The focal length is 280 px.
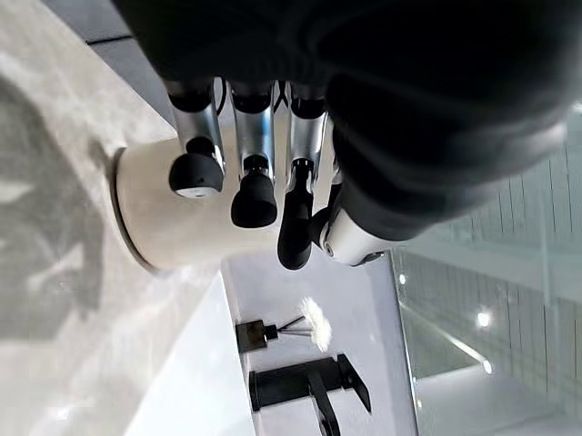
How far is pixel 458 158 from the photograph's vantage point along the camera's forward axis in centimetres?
5.0

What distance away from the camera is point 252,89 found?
108 mm

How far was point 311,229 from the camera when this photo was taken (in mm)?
123

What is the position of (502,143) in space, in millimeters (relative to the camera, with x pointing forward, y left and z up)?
(48, -35, 16)

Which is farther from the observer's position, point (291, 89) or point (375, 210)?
point (291, 89)

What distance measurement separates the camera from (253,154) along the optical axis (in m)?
0.135

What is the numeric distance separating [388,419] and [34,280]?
0.658 meters

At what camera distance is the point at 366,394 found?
436mm

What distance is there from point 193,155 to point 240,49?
6.8cm

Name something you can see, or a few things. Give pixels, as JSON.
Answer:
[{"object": "cup", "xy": [201, 227]}]

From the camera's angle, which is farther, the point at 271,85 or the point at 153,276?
the point at 153,276

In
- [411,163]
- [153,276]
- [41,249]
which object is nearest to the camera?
[411,163]

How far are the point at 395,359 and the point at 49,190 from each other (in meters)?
0.605

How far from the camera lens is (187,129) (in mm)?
117

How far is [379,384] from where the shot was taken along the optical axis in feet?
1.849

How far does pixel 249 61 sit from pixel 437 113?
4.0 cm

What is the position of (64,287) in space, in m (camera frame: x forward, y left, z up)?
(0.109, 0.092, -0.020)

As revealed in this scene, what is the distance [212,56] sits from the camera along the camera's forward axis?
0.197ft
